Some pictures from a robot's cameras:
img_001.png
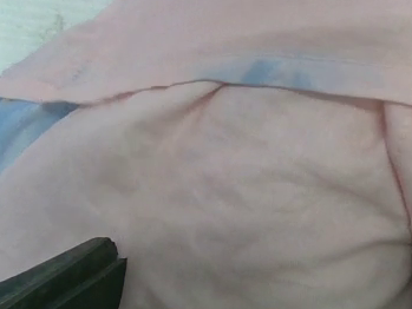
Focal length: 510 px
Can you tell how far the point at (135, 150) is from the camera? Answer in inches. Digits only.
6.3
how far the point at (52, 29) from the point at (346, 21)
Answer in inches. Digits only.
6.6
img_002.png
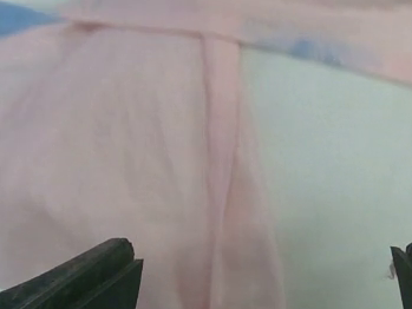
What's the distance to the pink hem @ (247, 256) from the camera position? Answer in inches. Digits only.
8.1
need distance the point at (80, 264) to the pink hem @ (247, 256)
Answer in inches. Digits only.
3.9
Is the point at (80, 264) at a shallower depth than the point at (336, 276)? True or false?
True.
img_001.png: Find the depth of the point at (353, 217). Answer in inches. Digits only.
5.6
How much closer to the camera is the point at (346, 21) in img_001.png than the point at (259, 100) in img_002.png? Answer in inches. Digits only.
2.5
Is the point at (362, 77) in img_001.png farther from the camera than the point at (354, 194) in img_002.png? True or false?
False.
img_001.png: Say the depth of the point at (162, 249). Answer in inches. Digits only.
6.0
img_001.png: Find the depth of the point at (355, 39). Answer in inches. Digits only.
6.0
